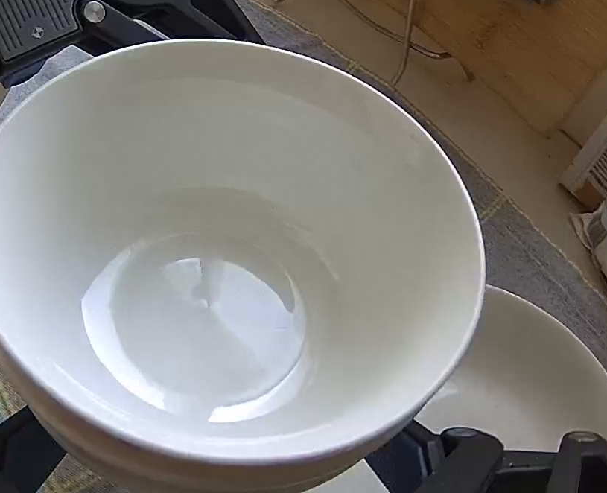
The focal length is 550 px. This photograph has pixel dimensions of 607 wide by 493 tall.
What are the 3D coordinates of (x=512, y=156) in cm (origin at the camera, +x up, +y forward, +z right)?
(6.7, 39.1, 15.8)

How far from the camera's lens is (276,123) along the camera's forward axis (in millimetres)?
140

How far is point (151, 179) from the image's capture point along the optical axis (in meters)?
0.136

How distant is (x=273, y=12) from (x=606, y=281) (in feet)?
1.097

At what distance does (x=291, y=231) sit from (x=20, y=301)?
0.237 feet

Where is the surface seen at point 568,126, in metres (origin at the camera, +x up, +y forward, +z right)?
(0.101, 0.424, 0.226)

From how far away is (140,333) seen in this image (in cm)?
12.7

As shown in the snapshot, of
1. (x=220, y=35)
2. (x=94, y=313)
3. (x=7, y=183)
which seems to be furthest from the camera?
(x=220, y=35)

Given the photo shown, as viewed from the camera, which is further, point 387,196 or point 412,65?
point 412,65

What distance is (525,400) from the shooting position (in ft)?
0.799

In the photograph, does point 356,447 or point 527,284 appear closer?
point 356,447

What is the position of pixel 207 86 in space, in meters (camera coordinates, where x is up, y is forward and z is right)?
(0.040, 0.133, -0.023)

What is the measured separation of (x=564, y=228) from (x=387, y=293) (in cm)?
28.5

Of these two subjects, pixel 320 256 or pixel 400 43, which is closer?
pixel 320 256

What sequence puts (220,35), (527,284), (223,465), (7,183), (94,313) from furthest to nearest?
1. (527,284)
2. (220,35)
3. (94,313)
4. (7,183)
5. (223,465)

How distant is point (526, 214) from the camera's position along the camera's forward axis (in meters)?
0.353

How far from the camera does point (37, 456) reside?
0.097 meters

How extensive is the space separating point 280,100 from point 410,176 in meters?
0.038

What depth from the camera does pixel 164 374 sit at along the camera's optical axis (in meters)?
0.122

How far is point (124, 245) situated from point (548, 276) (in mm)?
276

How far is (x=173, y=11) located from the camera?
16.6 centimetres

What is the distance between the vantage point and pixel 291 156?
0.466ft

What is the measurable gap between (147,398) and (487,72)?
0.316 m
